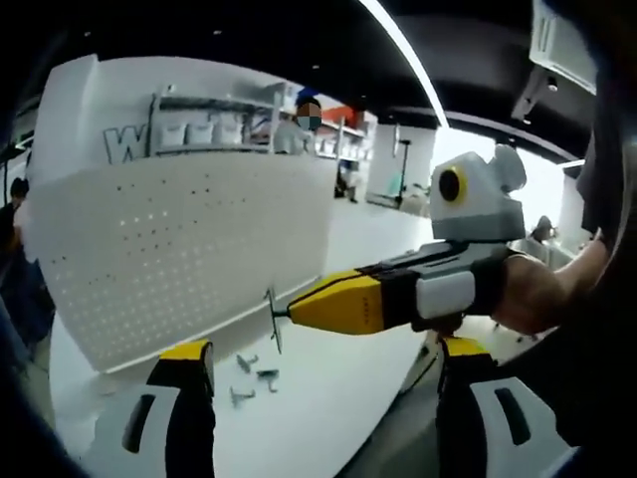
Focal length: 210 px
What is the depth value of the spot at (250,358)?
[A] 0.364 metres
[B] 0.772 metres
A

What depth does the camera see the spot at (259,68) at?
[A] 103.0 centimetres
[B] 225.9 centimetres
B

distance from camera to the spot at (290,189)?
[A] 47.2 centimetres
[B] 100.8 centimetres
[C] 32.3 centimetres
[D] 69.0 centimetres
A

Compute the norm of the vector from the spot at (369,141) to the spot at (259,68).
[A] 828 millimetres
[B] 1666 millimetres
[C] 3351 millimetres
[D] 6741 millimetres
C

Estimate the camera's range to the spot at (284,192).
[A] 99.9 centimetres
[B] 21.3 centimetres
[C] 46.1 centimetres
C

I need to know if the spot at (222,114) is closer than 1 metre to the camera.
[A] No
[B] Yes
A

